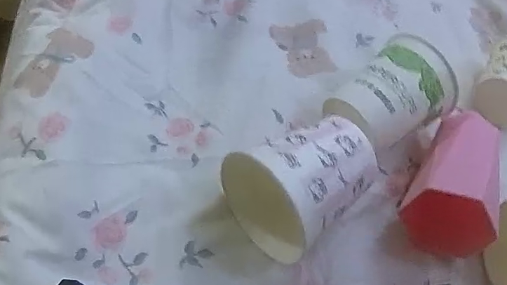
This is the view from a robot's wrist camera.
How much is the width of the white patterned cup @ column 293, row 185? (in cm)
5.7 centimetres

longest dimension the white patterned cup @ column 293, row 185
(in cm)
8.9 centimetres

